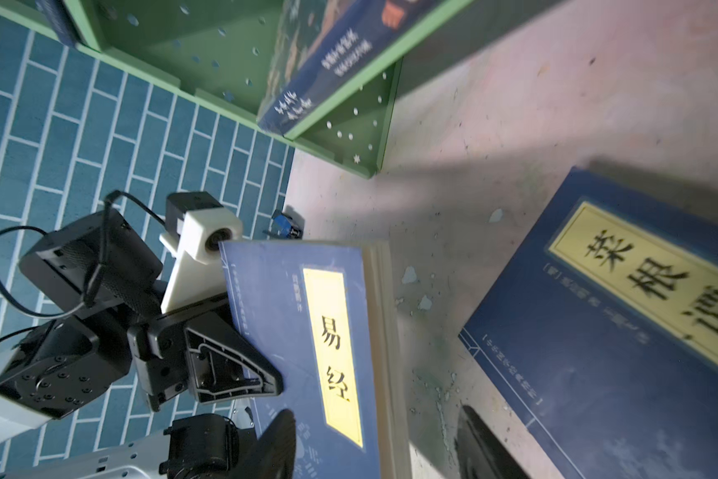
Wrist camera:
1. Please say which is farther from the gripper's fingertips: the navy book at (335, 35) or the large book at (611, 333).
The navy book
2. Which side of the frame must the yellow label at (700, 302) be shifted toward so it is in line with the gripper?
Left
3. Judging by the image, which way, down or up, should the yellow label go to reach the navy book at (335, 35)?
Up
